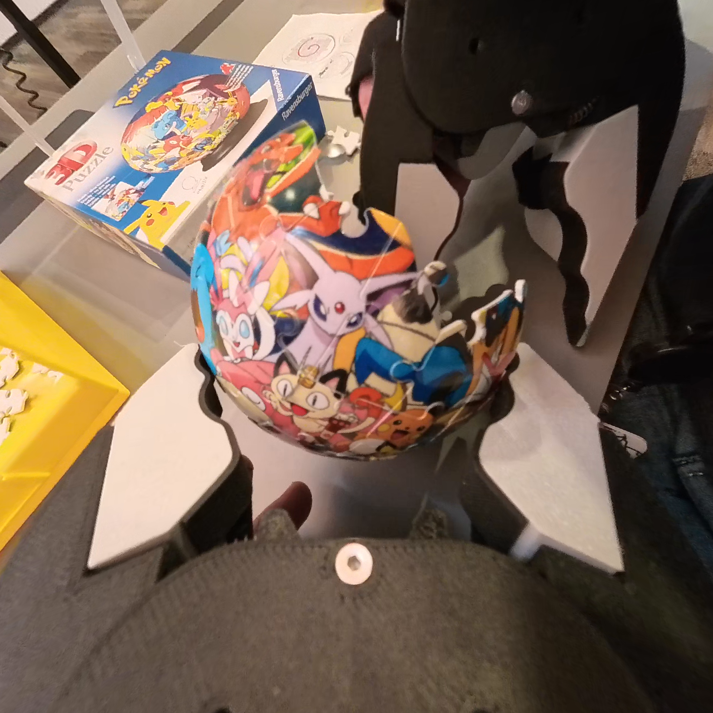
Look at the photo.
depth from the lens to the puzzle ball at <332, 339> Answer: About 0.069 meters.
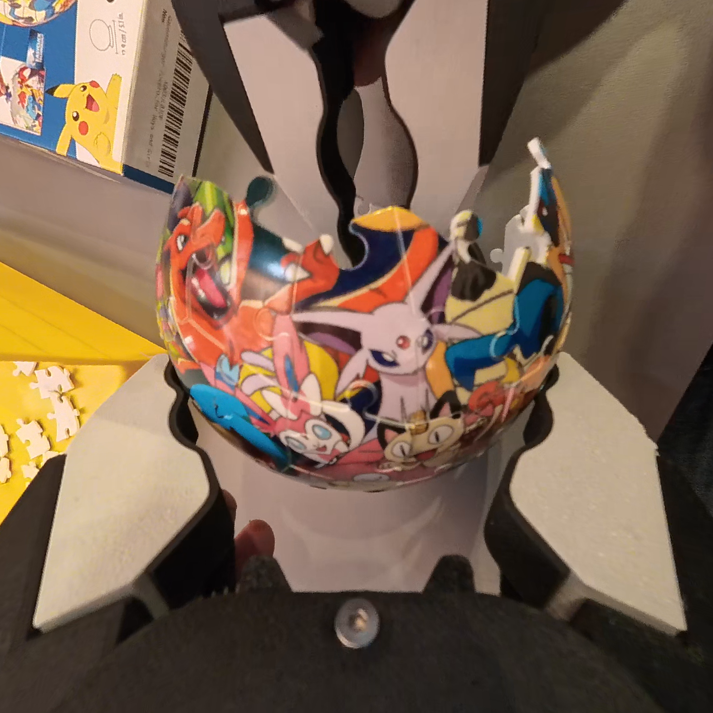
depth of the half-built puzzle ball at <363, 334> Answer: About 0.066 meters.
